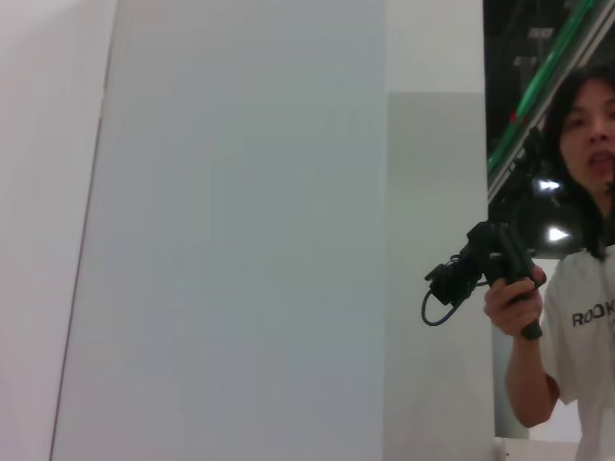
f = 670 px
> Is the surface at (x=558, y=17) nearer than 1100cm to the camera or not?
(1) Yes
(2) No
1
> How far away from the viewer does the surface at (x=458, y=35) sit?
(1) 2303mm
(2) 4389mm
1
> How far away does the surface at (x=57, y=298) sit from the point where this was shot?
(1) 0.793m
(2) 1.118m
1
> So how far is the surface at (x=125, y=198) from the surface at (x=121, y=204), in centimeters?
1.0cm.
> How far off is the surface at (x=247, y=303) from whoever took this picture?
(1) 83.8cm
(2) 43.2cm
1
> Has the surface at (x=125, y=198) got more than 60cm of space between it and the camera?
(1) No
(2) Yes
2
